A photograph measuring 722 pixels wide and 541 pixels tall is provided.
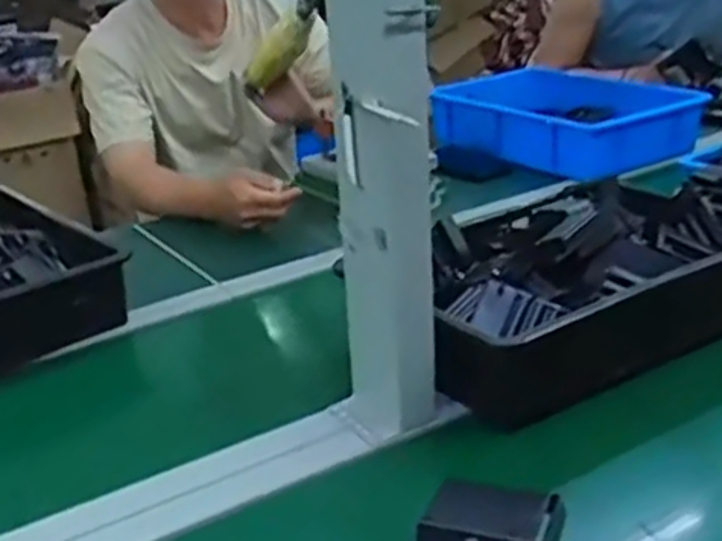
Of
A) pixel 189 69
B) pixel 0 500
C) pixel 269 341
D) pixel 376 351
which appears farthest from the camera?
pixel 189 69

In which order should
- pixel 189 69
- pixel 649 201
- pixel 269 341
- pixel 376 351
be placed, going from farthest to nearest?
pixel 189 69 > pixel 269 341 > pixel 649 201 > pixel 376 351

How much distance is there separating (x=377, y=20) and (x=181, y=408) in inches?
24.91

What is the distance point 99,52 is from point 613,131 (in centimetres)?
85.7

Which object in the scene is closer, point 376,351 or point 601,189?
point 376,351

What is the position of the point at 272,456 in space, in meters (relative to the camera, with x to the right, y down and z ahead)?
(-0.082, 0.174, 0.850)

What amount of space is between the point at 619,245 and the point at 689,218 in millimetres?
169

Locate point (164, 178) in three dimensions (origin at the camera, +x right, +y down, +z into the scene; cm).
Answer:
(-30.7, -14.4, 142.9)

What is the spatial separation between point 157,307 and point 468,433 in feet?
1.484

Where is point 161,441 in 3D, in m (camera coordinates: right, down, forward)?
(-0.250, 0.215, 1.133)

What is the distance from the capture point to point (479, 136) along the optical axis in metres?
1.626

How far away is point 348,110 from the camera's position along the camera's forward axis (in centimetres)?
75.1

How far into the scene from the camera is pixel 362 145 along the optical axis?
2.441 feet

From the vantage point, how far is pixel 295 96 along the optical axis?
1542 millimetres

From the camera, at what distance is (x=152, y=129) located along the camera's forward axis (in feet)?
5.239

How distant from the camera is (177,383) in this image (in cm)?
115.4

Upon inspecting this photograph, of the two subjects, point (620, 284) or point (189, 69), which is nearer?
point (620, 284)

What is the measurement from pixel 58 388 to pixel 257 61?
2.136 ft

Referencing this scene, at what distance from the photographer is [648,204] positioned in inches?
43.06

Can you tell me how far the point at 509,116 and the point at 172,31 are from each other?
610mm

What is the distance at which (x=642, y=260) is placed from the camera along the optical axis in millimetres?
918

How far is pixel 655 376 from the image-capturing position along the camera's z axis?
3.065ft
